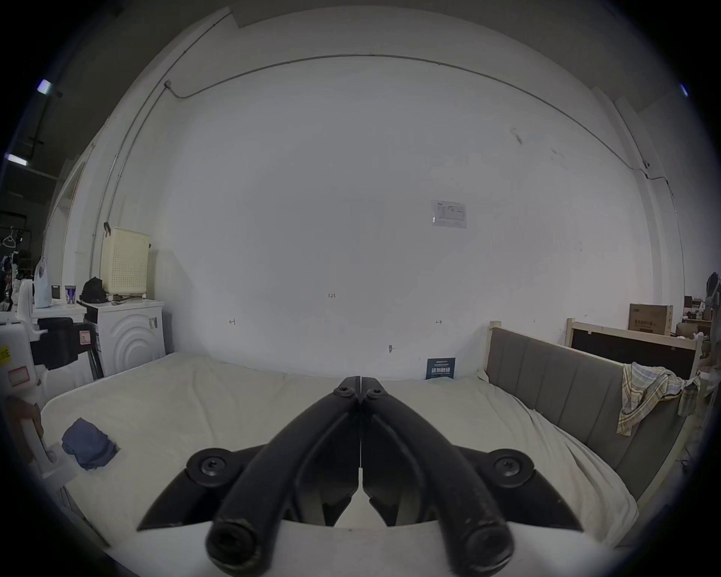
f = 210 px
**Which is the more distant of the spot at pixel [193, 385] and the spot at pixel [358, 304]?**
spot at pixel [358, 304]

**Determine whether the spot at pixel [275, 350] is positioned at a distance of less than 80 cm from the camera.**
no

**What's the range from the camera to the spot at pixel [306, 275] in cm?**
118.0

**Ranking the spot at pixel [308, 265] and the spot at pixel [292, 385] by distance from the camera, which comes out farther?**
spot at pixel [308, 265]

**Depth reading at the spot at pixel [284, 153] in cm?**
118.8

